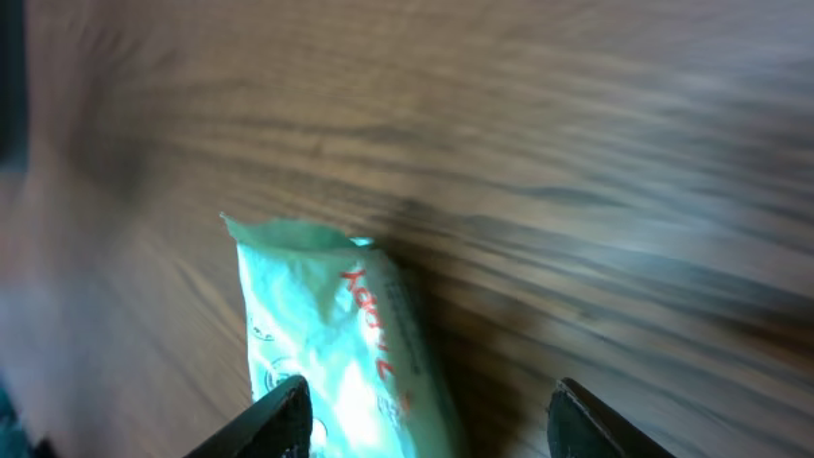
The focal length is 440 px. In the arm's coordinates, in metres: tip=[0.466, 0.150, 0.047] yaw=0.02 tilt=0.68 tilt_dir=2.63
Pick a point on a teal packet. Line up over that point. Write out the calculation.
Teal packet: pixel (330, 318)
Spot straight below the gripper: (526, 335)
Offset right in the picture ≈ -0.045 m
Offset up in the picture ≈ 0.008 m
Picture right, in the arm's axes = (cos(yaw), sin(yaw)) = (cos(0.02), sin(0.02)) = (1.000, 0.020)
Picture up, in the arm's axes = (-sin(yaw), cos(yaw)) = (-0.020, 1.000)
Move = offset right · picture right + offset up · picture up = -0.045 · (1.000, 0.020) + 0.008 · (-0.020, 1.000) = (-0.045, 0.007) m
Target = tip + move = (0.466, 0.150) + (-0.045, 0.007) = (0.421, 0.157) m
Length of the move = √((-0.045)² + 0.007²) = 0.046 m
Lined up already (within 0.02 m)? 0.046 ≥ 0.02, so no
